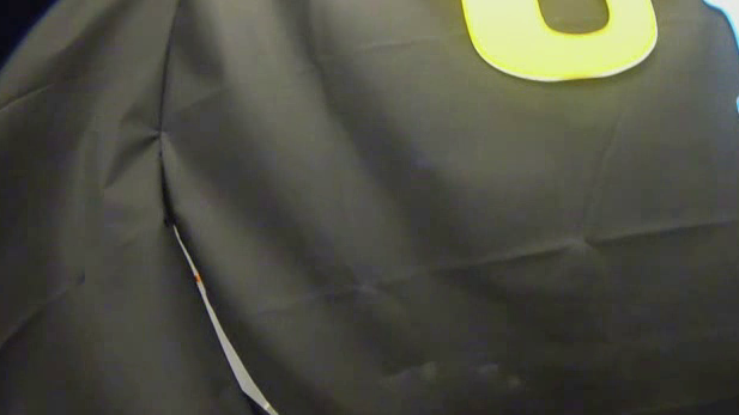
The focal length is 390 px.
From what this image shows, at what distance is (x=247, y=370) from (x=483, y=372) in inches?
15.34

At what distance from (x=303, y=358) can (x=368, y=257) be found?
0.665 ft

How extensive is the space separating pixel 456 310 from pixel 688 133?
0.455 meters

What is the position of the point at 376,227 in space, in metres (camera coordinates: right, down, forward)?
(0.010, 0.032, 0.546)

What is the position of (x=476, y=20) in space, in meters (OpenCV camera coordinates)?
(0.123, -0.329, 0.519)

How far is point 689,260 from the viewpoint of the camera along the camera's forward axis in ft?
1.377

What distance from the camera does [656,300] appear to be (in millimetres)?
437

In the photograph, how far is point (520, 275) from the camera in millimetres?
504

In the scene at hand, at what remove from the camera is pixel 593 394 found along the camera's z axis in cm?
46.4

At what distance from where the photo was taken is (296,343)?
1.819 feet

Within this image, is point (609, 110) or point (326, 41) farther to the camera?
point (326, 41)

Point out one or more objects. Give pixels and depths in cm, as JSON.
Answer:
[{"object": "black cloth wall", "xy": [507, 238], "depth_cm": 50.8}]

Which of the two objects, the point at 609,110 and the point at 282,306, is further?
the point at 282,306

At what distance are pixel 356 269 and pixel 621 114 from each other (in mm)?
449

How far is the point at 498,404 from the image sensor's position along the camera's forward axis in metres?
0.508

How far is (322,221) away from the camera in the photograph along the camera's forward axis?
55.3 cm

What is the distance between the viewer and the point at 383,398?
544mm
